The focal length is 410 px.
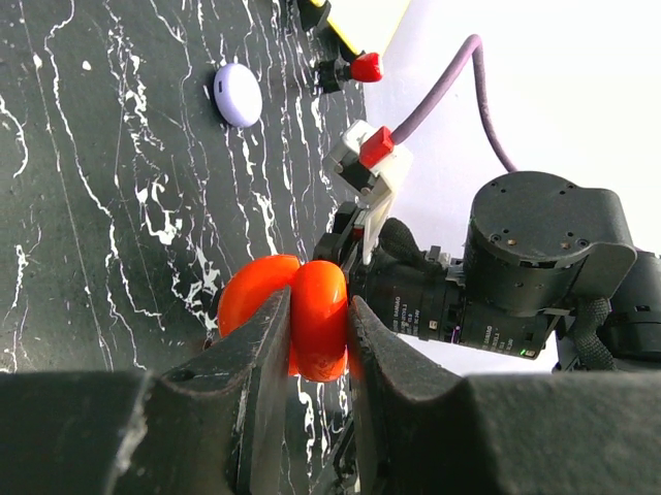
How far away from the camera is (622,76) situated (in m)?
0.60

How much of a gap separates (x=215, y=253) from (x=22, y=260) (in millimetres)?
138

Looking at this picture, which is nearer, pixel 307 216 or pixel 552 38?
pixel 307 216

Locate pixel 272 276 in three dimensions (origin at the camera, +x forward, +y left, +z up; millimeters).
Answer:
(155, 19, -10)

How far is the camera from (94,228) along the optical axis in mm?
213

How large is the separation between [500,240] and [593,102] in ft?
1.96

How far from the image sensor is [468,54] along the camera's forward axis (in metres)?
0.21

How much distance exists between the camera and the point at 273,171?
0.40 metres

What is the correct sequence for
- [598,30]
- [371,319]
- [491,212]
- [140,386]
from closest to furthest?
[140,386] → [371,319] → [491,212] → [598,30]

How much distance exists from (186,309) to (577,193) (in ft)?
0.79

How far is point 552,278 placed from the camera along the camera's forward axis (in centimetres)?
18.8

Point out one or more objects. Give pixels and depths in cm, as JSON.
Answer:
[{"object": "lavender round case", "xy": [239, 93], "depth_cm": 31.1}, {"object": "red charging case", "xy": [259, 290], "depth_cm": 15.3}]

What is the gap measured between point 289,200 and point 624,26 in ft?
1.89

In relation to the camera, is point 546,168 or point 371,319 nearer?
point 371,319

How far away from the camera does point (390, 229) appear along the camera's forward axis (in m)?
0.24

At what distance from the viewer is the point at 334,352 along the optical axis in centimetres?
13.8

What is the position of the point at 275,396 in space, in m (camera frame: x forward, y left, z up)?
(0.102, 0.012, -0.037)

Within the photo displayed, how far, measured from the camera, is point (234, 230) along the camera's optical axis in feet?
1.09
